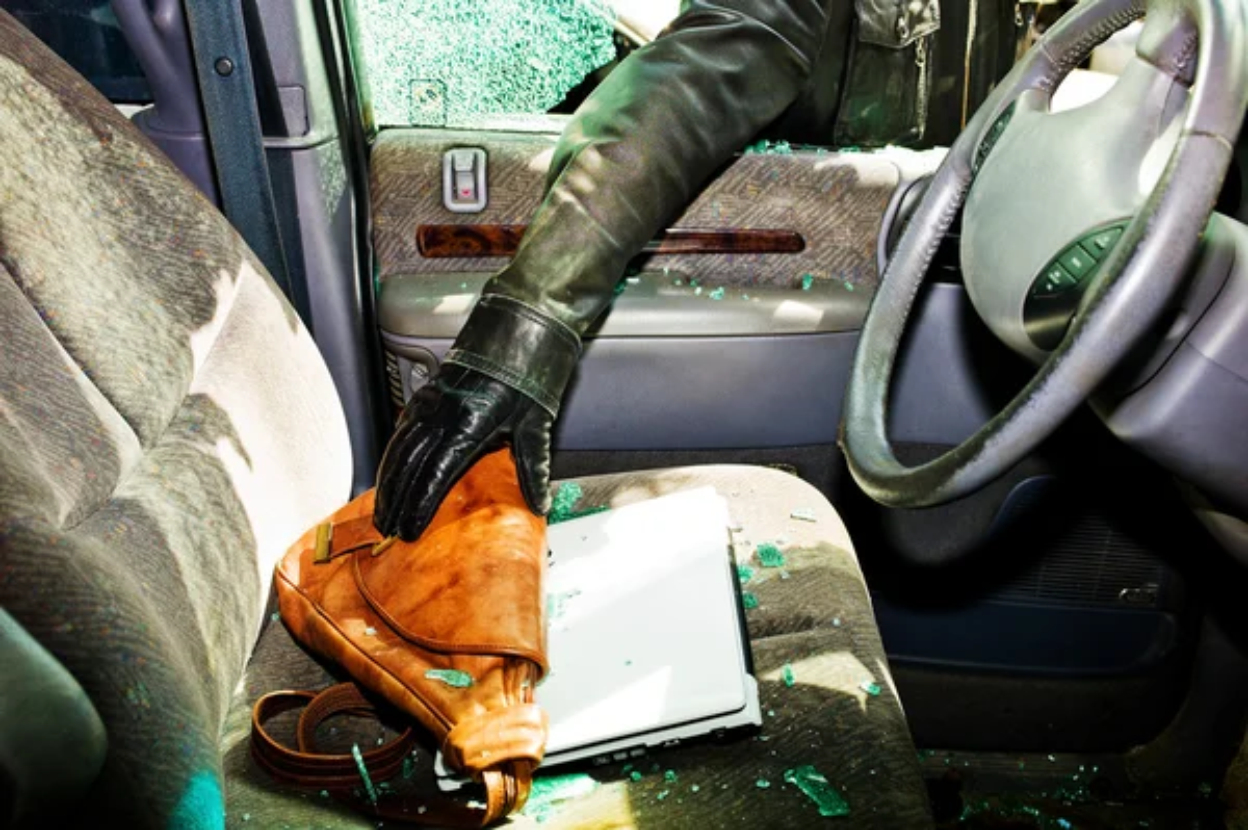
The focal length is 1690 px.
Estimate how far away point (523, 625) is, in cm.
121.0
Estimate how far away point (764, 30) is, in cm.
162.2
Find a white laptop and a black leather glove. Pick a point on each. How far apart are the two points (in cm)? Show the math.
White laptop: pixel (643, 633), depth ~ 128.9 cm
Black leather glove: pixel (479, 412), depth ~ 139.4 cm
Gap across the image ~ 21.5 cm
Depth gap = 139.4 - 128.9 = 10.5 cm
Straight-line distance = sqrt(gap across the image**2 + depth gap**2) = sqrt(21.5**2 + 10.5**2) = 23.9 cm
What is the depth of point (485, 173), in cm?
169.1
